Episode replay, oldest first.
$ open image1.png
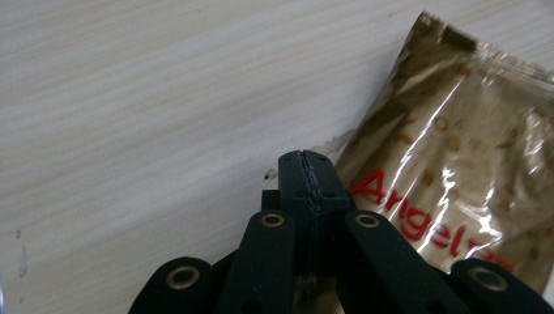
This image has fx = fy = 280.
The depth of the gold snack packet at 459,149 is 11.9 centimetres.
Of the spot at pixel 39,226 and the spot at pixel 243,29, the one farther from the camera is the spot at pixel 243,29.
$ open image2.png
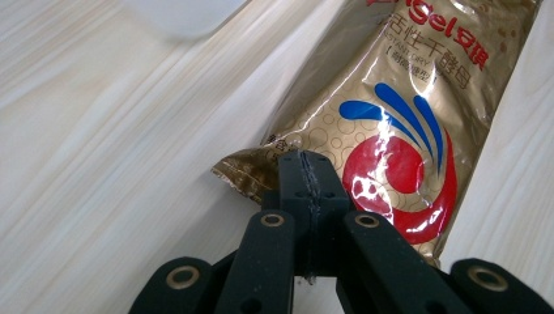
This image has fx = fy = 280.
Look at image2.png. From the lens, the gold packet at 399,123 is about 9.4 centimetres away.
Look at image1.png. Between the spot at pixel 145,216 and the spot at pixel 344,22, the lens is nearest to the spot at pixel 145,216.
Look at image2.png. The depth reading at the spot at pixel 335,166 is 9.2 centimetres.
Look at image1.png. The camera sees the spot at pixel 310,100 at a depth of 15.0 centimetres.
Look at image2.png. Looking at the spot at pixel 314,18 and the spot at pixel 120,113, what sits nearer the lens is the spot at pixel 120,113.
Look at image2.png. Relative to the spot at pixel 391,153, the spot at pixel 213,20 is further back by 5.6 centimetres.
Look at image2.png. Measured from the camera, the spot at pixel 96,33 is 14.3 centimetres away.
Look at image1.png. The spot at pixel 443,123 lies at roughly 12.0 centimetres from the camera.
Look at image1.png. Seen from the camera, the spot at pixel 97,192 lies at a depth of 13.7 centimetres.
